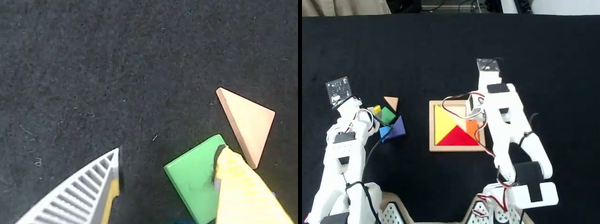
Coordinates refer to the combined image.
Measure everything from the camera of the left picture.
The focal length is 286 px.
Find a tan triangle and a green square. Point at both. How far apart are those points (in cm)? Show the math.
Tan triangle: pixel (249, 124), depth ≈ 16.4 cm
Green square: pixel (191, 183), depth ≈ 14.4 cm
Difference in the image plane ≈ 4.7 cm
Depth difference = 16.4 − 14.4 = 2.0 cm
Total distance = √(difference in the image plane² + depth difference²) = √(4.7² + 2.0²) = 5.1 cm
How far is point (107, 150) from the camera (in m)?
0.157
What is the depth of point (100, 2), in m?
0.175
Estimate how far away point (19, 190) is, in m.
0.149
